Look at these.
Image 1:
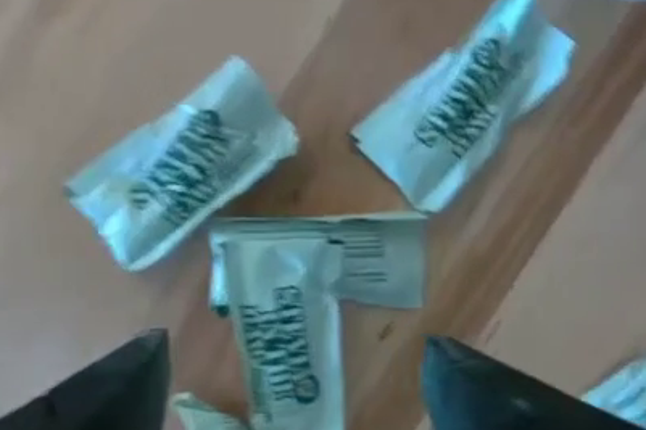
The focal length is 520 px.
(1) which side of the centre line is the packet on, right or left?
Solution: left
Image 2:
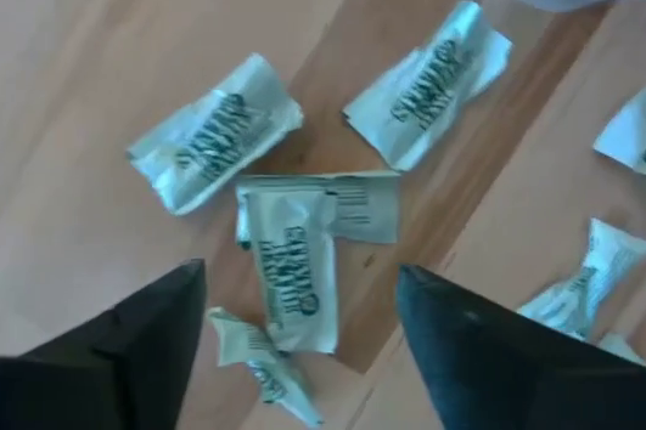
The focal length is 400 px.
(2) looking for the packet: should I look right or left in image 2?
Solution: left
